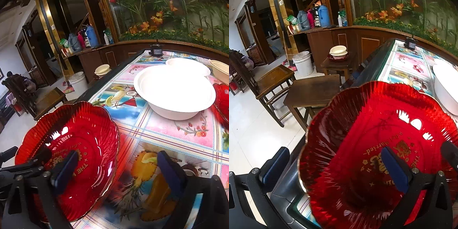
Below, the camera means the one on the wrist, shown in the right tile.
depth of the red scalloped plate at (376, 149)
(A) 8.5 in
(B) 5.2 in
B
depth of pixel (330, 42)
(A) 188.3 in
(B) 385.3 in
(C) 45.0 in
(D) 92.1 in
C
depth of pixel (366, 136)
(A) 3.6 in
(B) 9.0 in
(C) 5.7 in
C
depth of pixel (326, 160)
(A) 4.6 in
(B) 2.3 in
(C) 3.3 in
A
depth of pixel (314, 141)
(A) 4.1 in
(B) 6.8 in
A
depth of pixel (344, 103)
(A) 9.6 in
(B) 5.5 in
B
